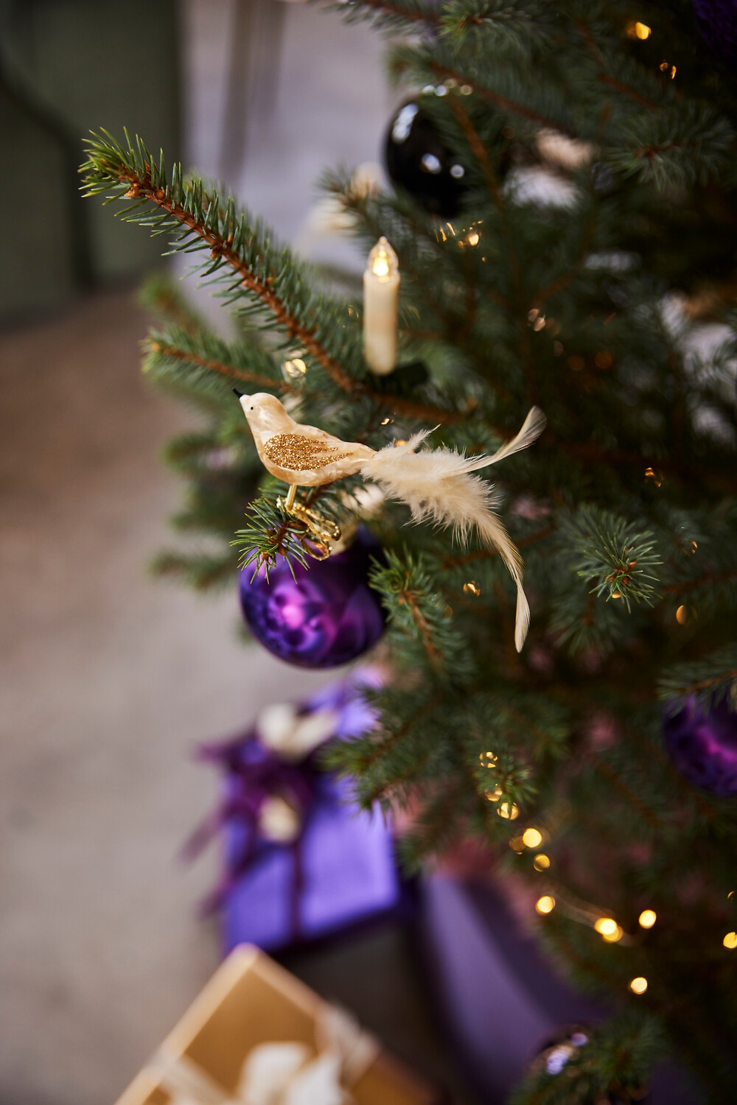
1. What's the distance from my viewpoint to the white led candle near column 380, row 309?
68.7 cm
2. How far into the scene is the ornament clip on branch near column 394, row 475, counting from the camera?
61.0 cm
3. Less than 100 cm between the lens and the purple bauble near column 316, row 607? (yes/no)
yes
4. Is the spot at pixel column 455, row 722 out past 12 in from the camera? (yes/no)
yes
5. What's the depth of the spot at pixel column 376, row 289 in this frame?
68.1 cm
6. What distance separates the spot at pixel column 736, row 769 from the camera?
70.4 cm
